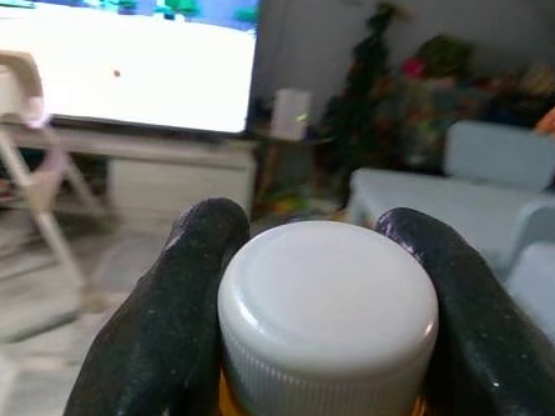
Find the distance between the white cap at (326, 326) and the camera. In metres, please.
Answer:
Close to 0.060 m.
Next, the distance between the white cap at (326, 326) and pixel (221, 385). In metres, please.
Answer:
About 0.016 m.
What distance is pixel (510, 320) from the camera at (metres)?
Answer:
Depth: 0.064 m.
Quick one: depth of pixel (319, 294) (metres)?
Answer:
It's 0.064 m away.
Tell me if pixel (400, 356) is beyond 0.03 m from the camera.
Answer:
Yep
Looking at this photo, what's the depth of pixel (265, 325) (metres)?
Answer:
It's roughly 0.060 m from the lens.
